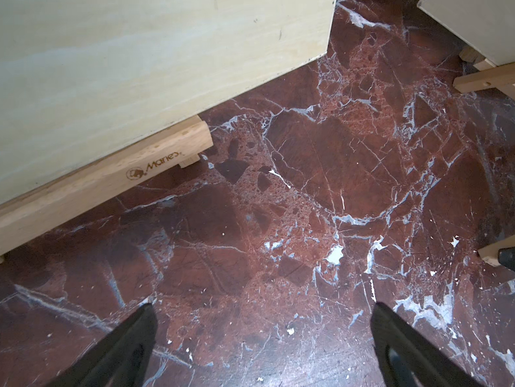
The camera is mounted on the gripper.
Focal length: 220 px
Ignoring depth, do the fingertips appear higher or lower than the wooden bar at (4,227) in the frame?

lower

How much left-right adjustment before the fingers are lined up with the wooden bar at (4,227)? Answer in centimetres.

left 14.1 centimetres

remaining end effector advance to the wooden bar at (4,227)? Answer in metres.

0.036 metres

